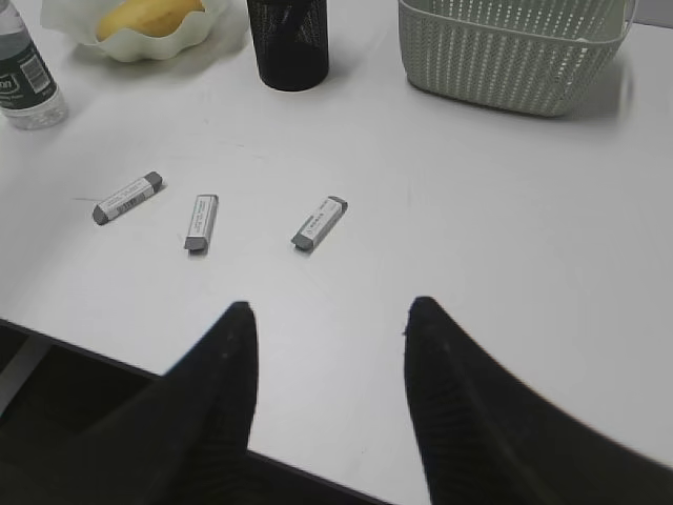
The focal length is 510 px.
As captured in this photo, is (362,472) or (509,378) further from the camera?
(362,472)

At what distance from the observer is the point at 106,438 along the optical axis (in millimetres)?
68

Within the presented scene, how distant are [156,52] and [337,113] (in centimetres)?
20.7

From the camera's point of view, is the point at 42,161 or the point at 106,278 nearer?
the point at 106,278

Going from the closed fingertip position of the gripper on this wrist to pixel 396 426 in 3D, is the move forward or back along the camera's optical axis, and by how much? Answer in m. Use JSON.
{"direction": "forward", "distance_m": 0.200}

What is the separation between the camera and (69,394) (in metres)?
1.171

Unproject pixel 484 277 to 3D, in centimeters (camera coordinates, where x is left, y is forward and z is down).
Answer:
(-10.8, 38.5, 3.3)

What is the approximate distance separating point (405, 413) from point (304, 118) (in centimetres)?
29.8

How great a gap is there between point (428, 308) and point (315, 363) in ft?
0.817

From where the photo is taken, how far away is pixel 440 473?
95 mm

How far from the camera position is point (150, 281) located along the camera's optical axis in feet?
1.292

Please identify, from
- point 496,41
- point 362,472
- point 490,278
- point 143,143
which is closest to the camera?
point 362,472

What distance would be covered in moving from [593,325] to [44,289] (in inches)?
15.75

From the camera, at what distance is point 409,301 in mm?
374

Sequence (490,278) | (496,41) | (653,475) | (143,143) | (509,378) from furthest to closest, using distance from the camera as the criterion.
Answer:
1. (143,143)
2. (496,41)
3. (490,278)
4. (509,378)
5. (653,475)

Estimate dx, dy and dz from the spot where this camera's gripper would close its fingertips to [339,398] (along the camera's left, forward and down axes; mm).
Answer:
(-1, 212, 81)

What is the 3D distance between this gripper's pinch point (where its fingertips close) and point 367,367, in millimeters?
234

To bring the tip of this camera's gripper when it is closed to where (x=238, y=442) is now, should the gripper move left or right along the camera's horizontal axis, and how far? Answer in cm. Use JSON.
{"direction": "left", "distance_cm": 1.8}

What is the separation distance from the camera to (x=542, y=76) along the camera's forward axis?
1.485 ft

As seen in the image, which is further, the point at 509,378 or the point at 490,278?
the point at 490,278

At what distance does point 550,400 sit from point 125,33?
49.4cm

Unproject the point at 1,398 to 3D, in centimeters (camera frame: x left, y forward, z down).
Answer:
(75.8, 116.7, 37.1)

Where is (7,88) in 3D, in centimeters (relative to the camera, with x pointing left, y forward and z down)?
(29.7, 46.7, -13.0)

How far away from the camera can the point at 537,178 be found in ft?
1.460

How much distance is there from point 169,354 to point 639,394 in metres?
0.308

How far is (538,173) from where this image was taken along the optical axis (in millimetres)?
448

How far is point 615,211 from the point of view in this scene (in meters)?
0.419
